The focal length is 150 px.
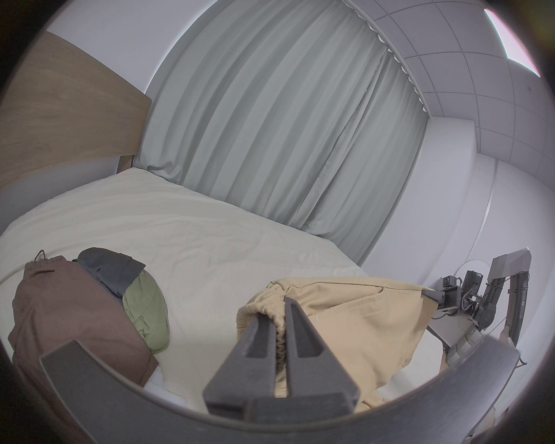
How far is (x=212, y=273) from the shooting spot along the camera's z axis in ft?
1.314

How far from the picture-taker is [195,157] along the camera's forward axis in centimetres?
91.3

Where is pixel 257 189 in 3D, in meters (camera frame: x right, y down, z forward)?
(-0.157, -0.265, 1.175)

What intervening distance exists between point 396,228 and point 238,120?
219.4 cm

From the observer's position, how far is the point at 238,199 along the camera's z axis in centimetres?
116.2

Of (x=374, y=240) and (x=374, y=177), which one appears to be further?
(x=374, y=240)

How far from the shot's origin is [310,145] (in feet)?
3.785

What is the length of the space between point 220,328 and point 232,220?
634 mm

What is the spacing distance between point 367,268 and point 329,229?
0.991 metres

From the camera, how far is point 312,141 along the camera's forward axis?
45.17 inches

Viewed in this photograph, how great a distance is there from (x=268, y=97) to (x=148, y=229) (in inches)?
43.29

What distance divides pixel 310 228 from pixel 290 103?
3.655 feet

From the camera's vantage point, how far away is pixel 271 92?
0.870 m

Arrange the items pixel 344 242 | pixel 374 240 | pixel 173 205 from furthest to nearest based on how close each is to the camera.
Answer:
1. pixel 374 240
2. pixel 344 242
3. pixel 173 205

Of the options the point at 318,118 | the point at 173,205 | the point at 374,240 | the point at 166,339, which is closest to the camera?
the point at 166,339

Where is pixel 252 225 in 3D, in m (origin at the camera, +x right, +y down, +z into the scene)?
(-0.157, 0.016, 0.949)

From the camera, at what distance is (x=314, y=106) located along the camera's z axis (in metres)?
0.993

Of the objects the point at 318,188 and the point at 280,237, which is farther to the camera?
the point at 318,188

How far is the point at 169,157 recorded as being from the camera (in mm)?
831

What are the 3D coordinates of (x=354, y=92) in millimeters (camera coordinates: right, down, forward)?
(728, -1231, 1036)

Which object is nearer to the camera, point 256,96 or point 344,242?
point 256,96

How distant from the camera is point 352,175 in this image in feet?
4.477

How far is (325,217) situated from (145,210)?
55.77 inches
